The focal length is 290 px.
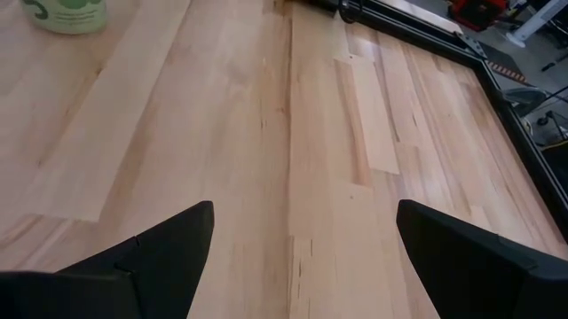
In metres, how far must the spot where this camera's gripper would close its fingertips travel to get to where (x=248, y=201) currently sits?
0.138

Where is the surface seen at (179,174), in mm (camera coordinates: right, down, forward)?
(-83, 10, 232)

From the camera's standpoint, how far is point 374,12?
497 mm

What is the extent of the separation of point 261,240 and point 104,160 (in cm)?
13.4

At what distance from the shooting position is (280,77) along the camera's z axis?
34.3 centimetres

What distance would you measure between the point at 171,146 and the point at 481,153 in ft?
1.373

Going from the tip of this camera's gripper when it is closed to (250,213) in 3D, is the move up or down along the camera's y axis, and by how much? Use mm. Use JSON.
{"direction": "down", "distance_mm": 25}

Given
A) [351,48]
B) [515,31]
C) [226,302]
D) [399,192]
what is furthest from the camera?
[515,31]

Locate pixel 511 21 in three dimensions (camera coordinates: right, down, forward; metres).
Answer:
(2.925, -1.784, 3.621)

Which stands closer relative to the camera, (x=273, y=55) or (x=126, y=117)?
(x=126, y=117)

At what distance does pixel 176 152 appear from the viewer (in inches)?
9.51

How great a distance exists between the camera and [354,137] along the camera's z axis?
1.091 ft

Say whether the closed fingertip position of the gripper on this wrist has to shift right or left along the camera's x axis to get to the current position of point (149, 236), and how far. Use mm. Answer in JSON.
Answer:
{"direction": "left", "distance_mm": 45}

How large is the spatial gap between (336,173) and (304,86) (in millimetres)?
121

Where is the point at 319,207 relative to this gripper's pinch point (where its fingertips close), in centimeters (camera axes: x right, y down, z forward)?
(2.4, 2.4, 15.4)

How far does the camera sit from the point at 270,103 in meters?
0.313

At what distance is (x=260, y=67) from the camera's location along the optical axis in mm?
338

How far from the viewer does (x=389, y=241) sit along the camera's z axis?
0.271 m

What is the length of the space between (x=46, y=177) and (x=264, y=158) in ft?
0.539

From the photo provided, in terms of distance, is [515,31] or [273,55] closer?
[273,55]

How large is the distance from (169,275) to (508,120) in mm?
584

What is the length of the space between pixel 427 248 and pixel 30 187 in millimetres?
236

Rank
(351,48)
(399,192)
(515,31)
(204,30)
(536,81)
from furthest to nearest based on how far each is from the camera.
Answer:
1. (515,31)
2. (536,81)
3. (351,48)
4. (204,30)
5. (399,192)

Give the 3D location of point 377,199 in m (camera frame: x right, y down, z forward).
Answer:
(0.098, 0.039, 0.294)

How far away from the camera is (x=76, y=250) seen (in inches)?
7.10

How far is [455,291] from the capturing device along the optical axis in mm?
76

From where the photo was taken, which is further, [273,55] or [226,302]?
[273,55]
